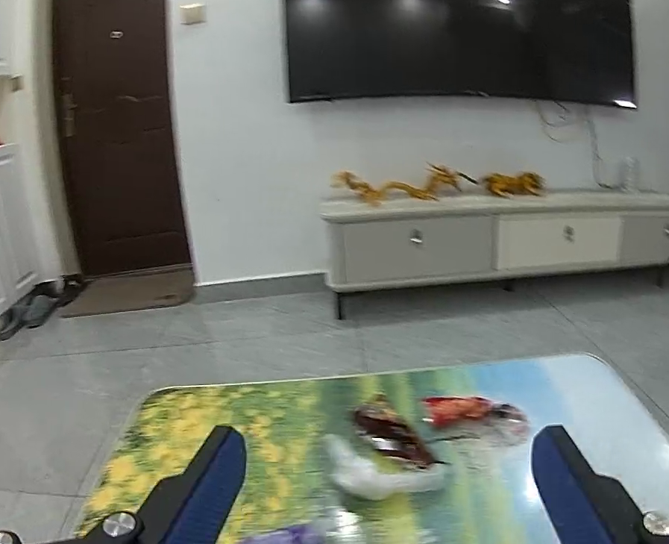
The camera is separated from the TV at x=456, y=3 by 1.6 metres.
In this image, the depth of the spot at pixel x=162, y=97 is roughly 2.3 metres.
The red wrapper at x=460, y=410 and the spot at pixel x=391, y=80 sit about 1.5 metres from each other.
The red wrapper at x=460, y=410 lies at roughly 0.4 metres from the camera.
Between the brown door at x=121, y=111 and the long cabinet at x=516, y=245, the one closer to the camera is the long cabinet.
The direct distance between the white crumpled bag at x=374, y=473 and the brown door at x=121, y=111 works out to 2.5 metres.
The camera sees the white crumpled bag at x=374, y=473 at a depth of 0.3 metres.
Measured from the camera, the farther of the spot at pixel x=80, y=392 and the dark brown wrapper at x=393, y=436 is the spot at pixel x=80, y=392.
